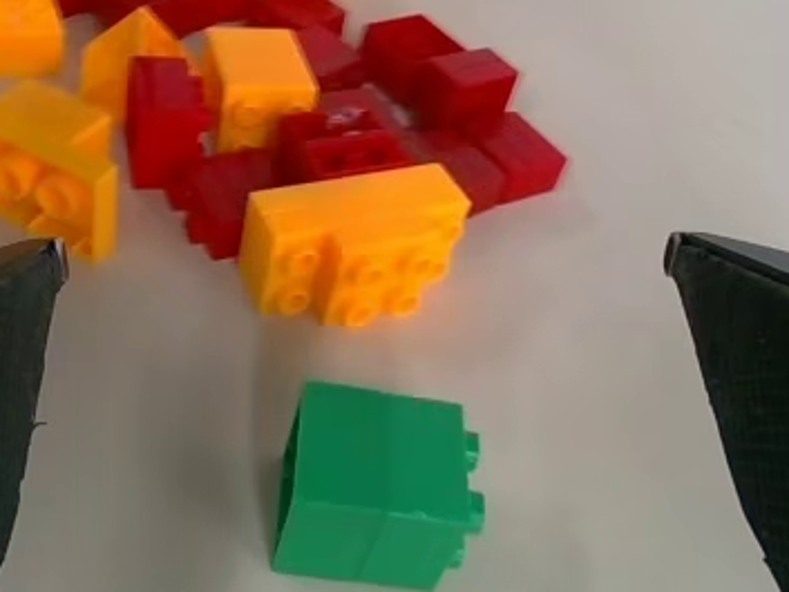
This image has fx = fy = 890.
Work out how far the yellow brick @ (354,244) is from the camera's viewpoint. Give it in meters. ~0.232 m
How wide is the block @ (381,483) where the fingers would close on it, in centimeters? ~4.3 cm
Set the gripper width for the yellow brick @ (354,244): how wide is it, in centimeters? ~4.1 cm
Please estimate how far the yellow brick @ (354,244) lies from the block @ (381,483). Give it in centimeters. ~7.0 cm
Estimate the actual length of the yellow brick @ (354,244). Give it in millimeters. ~64 mm
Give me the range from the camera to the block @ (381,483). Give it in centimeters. ~18.0 cm
